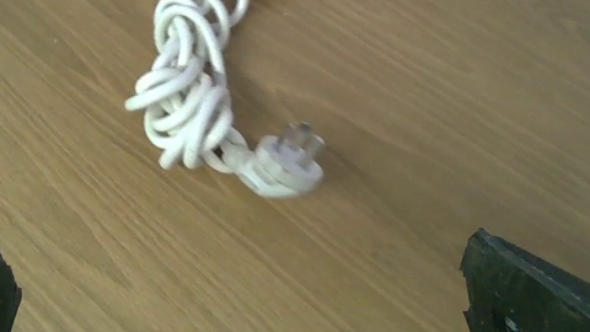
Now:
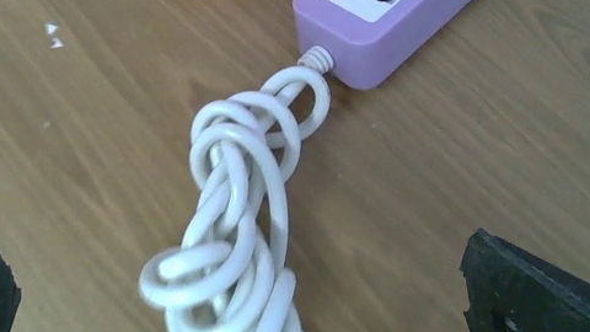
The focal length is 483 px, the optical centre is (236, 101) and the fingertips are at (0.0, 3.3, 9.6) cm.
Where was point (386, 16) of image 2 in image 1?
out of view
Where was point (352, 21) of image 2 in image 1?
out of view
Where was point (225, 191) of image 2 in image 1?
[177, 44]
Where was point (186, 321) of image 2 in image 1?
[155, 118]
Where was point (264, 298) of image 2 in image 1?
[204, 94]
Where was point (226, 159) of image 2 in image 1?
[177, 26]
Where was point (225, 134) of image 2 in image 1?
[175, 11]
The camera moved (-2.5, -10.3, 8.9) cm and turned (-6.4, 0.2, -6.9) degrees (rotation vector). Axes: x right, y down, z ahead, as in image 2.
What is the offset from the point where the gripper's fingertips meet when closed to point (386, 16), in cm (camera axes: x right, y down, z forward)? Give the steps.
Match in image 1: out of view, so can't triangulate
Estimated depth: about 20.6 cm
Right of the camera = (x - centre x) * depth / focal length = (386 - 236) * 20.6 / 483 = 6.4 cm
Down from the camera = (y - centre y) * depth / focal length = (16 - 101) * 20.6 / 483 = -3.6 cm
From the fingertips = (right, down, depth) - fingertips = (6.4, -3.6, 20.6) - (0.0, 3.3, 9.6) = (6.4, -6.9, 11.0) cm
Would closing now pinch that exact spot? no
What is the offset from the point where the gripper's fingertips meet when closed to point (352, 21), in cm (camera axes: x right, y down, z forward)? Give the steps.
Match in image 1: out of view, so can't triangulate
Estimated depth: about 21.0 cm
Right of the camera = (x - centre x) * depth / focal length = (352 - 236) * 21.0 / 483 = 5.0 cm
Down from the camera = (y - centre y) * depth / focal length = (21 - 101) * 21.0 / 483 = -3.5 cm
From the fingertips = (right, down, depth) - fingertips = (5.0, -3.5, 21.0) - (0.0, 3.3, 9.6) = (5.0, -6.8, 11.4) cm
Would closing now pinch that exact spot? no
